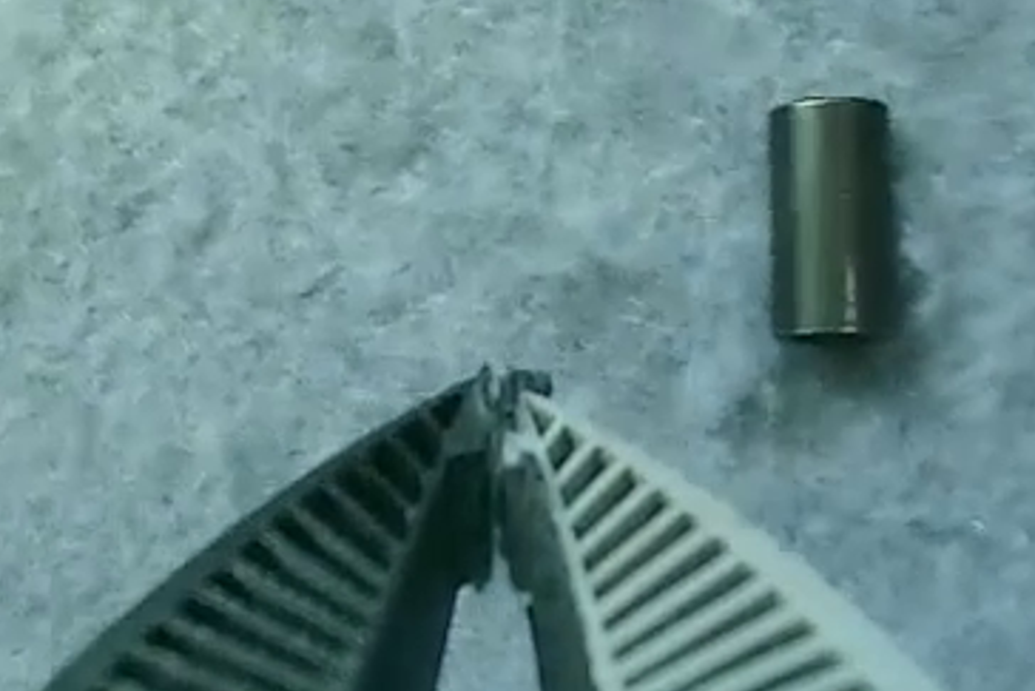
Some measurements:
**Give me the width of the loose sleeve, please. A rough figure will do. Write numbers in words.**
Two centimetres

**Give the true size of the loose sleeve along its longest axis. A rough figure will do. Write numbers in words.**
Three centimetres

